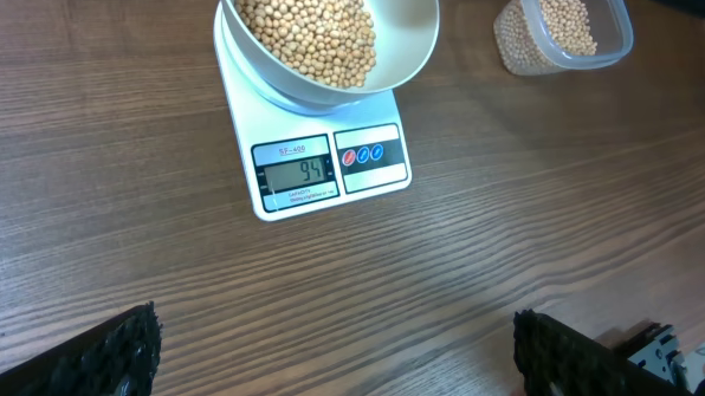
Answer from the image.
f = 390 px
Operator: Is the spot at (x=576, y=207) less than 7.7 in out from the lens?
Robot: no
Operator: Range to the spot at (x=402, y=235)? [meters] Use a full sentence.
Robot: The range from the camera to the spot at (x=402, y=235) is 0.368 m.
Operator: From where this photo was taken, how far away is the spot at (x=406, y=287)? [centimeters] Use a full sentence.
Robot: The spot at (x=406, y=287) appears at a camera distance of 36.0 cm.
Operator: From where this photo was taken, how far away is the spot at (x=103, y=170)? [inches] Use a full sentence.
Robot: From the lens, the spot at (x=103, y=170) is about 10.8 in away.
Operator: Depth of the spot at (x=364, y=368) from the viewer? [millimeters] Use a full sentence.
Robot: The camera sees the spot at (x=364, y=368) at a depth of 332 mm.
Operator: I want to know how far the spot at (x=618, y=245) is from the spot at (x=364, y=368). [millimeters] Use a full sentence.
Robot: The segment joining the spot at (x=618, y=245) and the spot at (x=364, y=368) has a length of 379 mm.
